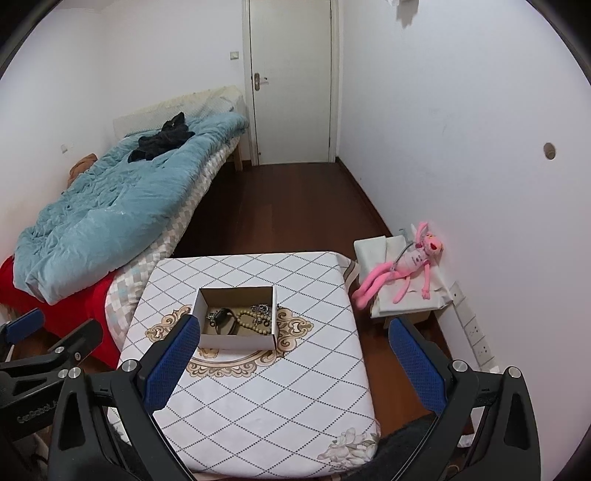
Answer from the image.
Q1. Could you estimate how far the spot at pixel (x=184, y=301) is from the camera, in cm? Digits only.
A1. 53.0

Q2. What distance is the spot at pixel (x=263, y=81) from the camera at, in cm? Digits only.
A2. 174.1

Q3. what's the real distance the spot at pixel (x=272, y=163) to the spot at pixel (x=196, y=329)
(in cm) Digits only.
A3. 249.7

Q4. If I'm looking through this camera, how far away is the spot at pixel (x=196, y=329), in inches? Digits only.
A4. 4.0

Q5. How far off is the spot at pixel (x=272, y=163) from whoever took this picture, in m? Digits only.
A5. 2.380

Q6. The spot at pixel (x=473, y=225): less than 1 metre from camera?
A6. yes

